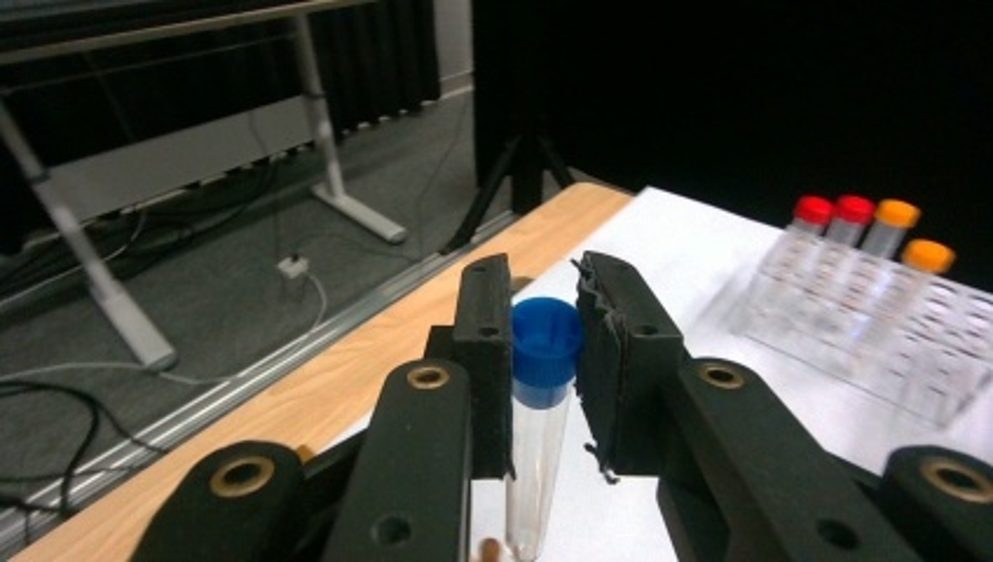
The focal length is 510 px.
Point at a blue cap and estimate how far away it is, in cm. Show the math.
Location: (546, 317)
Endpoints: (548, 298), (548, 406)
Size in the image = 406 − 298 = 108 px
True size ≈ 2.1 cm
Distance = focal length × true size / size in the image = 510 × 2.1 / 108 = 9.9 cm
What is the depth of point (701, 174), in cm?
119.2
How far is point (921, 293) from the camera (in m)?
0.369
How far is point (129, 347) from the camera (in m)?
1.291
